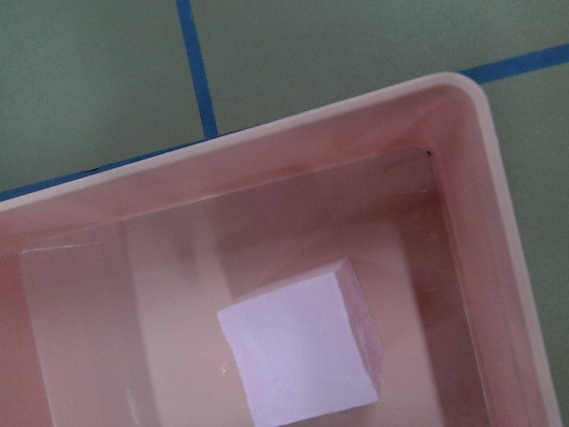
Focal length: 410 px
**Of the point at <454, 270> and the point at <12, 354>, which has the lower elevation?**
The point at <454, 270>.

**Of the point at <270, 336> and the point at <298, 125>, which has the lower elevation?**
The point at <270, 336>.

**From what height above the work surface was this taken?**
25 cm.

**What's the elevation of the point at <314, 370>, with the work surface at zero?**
7 cm.

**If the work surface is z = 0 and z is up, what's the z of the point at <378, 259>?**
0 cm.

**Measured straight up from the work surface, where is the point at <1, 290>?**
2 cm.

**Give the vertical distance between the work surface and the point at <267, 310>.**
6 cm.

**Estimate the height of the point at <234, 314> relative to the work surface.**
6 cm.

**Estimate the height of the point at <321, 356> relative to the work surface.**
7 cm.

